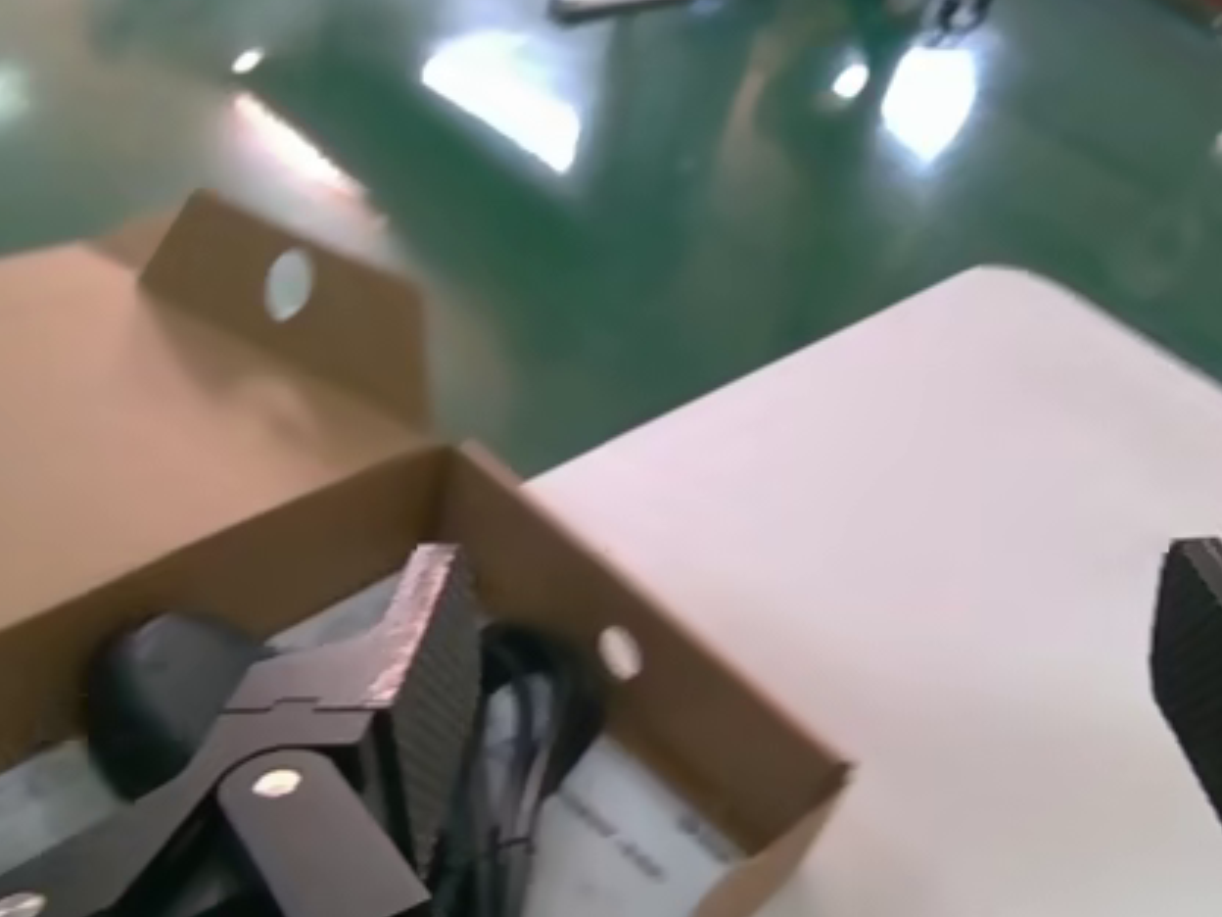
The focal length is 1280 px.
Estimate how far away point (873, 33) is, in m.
3.40
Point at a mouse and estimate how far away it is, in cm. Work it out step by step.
Location: (168, 686)
Opposite edges: (98, 761), (210, 617)
Apparent span = √((210 - 98)² + (761 - 617)²) = 182 px
Physical span ≈ 4.9 cm
Distance from the camera = focal length × physical span / apparent span = 1280 × 4.9 / 182 = 34.5 cm
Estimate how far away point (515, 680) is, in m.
0.40
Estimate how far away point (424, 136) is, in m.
2.28
